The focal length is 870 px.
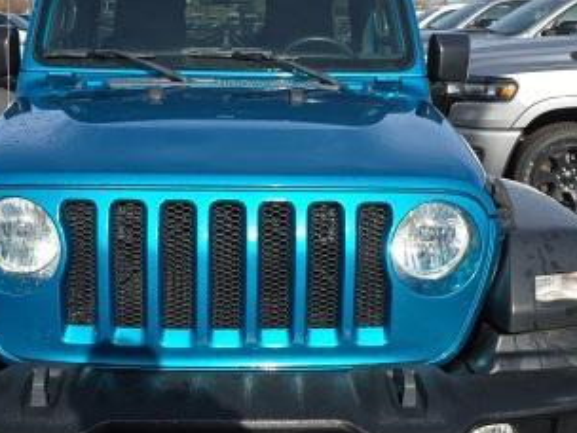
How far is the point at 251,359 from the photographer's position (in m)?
2.28

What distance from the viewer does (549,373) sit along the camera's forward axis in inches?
91.1

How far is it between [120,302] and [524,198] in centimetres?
132

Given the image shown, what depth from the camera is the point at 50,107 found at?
2.91m

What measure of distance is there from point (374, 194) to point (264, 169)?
0.95 feet

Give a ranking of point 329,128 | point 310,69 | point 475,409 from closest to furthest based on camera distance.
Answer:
1. point 475,409
2. point 329,128
3. point 310,69

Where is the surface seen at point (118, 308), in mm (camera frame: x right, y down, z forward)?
(-446, 241, 2256)

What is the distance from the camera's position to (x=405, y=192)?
2263 mm

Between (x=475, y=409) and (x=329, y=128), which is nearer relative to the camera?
(x=475, y=409)

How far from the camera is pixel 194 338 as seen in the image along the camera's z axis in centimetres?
227

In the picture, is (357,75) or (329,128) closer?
(329,128)

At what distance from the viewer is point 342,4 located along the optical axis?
3611 millimetres

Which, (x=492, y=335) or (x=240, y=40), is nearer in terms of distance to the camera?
(x=492, y=335)

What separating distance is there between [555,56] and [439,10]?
1474 cm

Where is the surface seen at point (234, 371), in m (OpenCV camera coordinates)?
(-0.14, 0.41, 2.27)

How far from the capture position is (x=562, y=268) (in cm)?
238

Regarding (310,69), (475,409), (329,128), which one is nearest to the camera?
(475,409)

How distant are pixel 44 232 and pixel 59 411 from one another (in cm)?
46

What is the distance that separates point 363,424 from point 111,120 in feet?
3.91

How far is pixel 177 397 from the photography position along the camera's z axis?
2.14m

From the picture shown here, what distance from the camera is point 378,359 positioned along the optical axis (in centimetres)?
233

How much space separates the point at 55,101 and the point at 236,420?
56.4 inches

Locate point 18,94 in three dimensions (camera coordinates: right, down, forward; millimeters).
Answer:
(-1050, -475, 3311)
